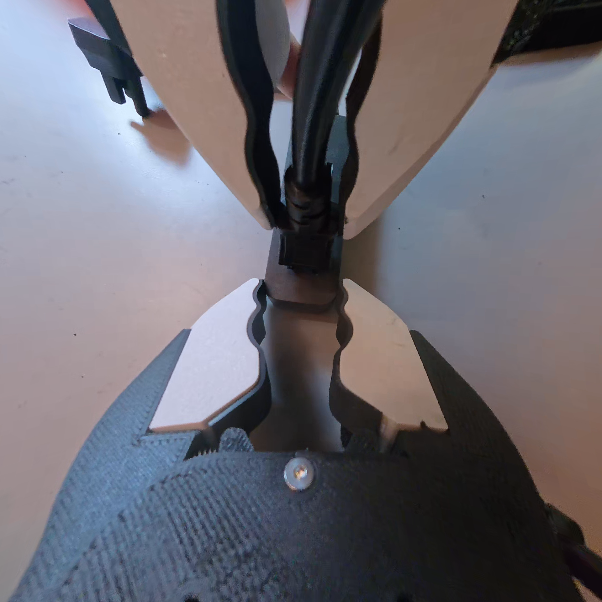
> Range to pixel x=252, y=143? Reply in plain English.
From where the picture was taken, pixel x=252, y=143 is about 65 millimetres away.
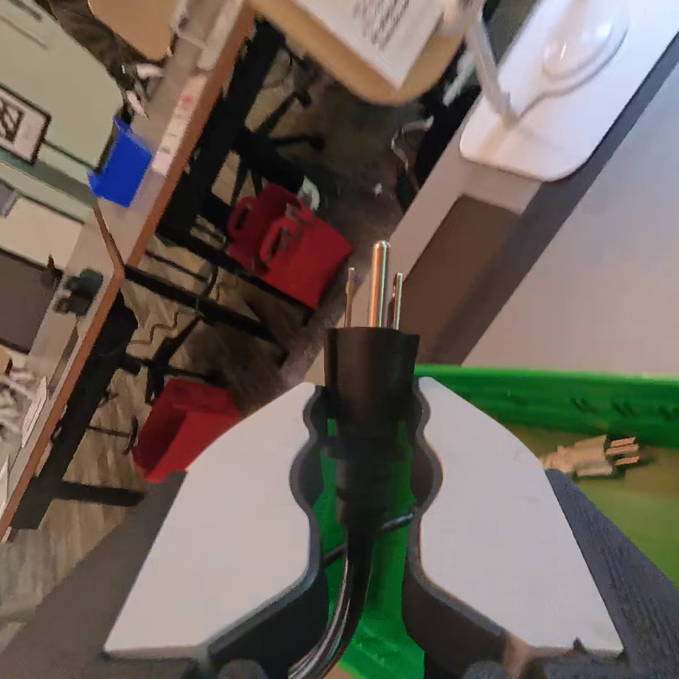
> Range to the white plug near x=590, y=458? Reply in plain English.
From where the picture was taken, the white plug near x=590, y=458 is about 300 millimetres away.
